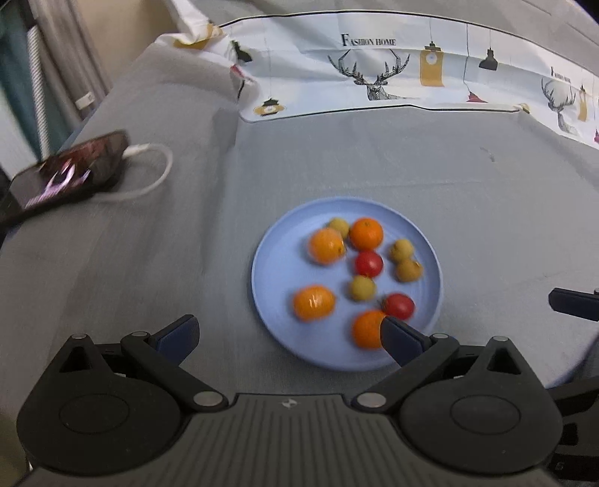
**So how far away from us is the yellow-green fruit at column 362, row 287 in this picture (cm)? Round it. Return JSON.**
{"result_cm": 27}

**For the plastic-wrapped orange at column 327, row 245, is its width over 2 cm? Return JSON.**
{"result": true}

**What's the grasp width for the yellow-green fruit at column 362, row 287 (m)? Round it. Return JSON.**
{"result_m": 0.03}

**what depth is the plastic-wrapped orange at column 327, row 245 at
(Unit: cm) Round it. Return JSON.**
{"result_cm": 28}

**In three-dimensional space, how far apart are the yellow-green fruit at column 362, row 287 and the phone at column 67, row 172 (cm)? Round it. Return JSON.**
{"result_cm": 30}

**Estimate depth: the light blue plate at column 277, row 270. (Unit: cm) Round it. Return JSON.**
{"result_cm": 29}

